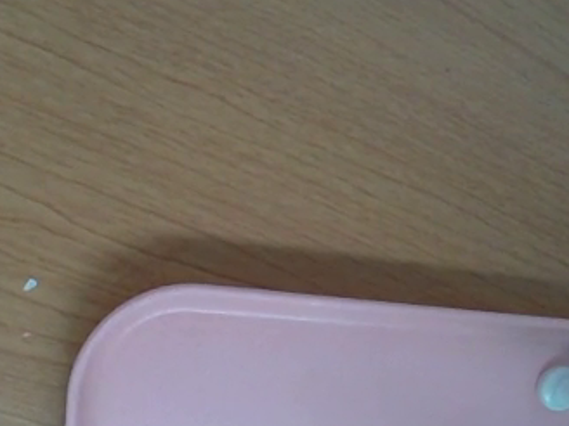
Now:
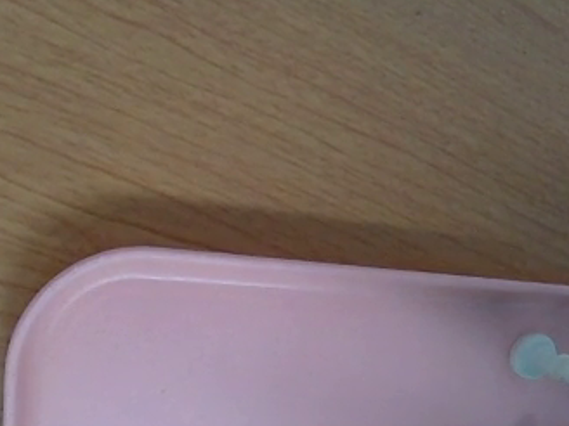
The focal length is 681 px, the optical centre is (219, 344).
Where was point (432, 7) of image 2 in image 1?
[461, 65]
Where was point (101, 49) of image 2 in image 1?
[159, 108]
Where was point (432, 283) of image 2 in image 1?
[461, 318]
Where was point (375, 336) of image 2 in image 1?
[406, 367]
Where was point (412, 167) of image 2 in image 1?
[441, 210]
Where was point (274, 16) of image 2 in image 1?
[314, 76]
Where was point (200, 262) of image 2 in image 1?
[244, 297]
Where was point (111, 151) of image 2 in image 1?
[166, 197]
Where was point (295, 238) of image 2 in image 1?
[332, 275]
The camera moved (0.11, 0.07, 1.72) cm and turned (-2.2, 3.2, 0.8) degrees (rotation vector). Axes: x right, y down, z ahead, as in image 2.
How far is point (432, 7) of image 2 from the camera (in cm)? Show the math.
Match in image 1: (461, 65)
Lens distortion: small
With the camera's turn undone = (461, 65) rotated by (2.2, -3.2, -0.8) degrees = (419, 36)
Disparity in y = 36 − 7 = 29 px
Pixels from centre = 36 − 344 = -308 px
Depth = (focal length × move down − pixels from centre × move ahead) ÷ disparity = (681 × 0.07 − (-308) × 1.72) ÷ 29 = (47.67 − (-529.76)) ÷ 29 = 577.43 ÷ 29 = 19.9 cm
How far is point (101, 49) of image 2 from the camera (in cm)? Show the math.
Match in image 1: (159, 108)
Lens distortion: small
With the camera's turn undone = (159, 108) rotated by (2.2, -3.2, -0.8) degrees = (116, 78)
Disparity in y = 78 − 49 = 29 px
Pixels from centre = 78 − 344 = -266 px
Depth = (focal length × move down − pixels from centre × move ahead) ÷ disparity = (681 × 0.07 − (-266) × 1.72) ÷ 29 = (47.67 − (-457.52)) ÷ 29 = 505.19 ÷ 29 = 17.4 cm
